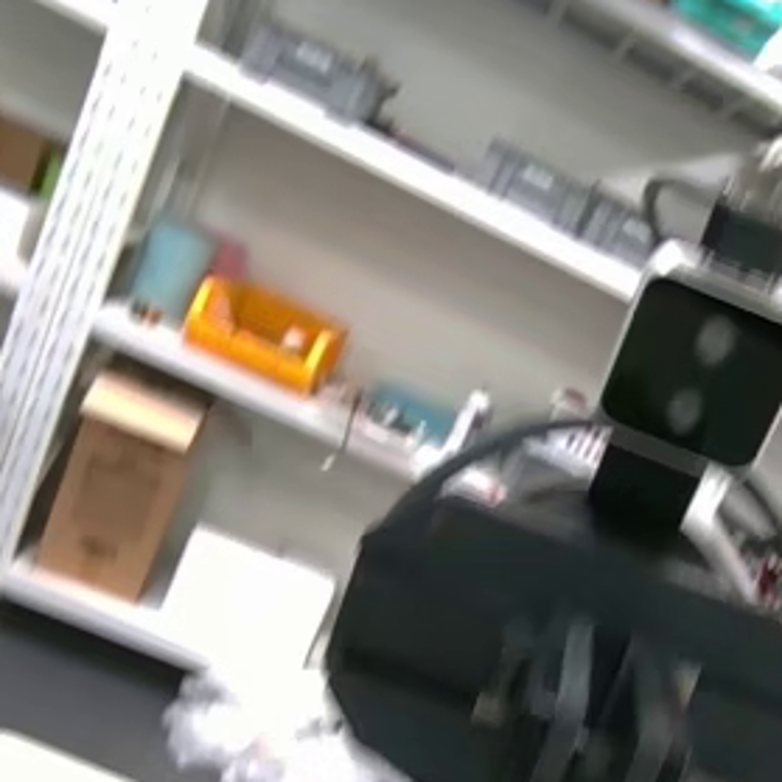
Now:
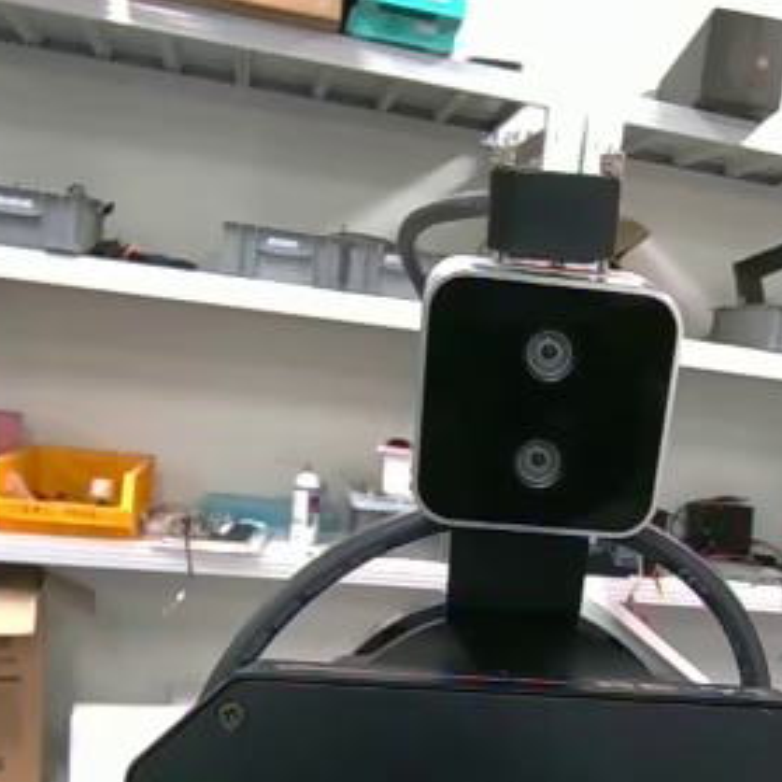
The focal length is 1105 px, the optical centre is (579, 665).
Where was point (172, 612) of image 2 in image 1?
[313, 476]
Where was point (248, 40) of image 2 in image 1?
out of view
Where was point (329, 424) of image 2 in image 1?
[516, 357]
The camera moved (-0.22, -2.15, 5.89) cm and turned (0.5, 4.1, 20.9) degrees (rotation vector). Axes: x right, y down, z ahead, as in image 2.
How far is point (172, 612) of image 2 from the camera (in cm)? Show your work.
In image 1: (313, 476)
Lens distortion: small
Corrected for the turn = (313, 476) rotated by (-0.5, -4.1, -20.9) degrees = (180, 606)
Disparity in x = 180 − 172 = 8 px, too small to triangulate
Depth by eye ≈ 268.1 cm
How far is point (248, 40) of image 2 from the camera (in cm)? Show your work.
In image 1: out of view, so can't triangulate
Depth by eye ≈ 216.1 cm
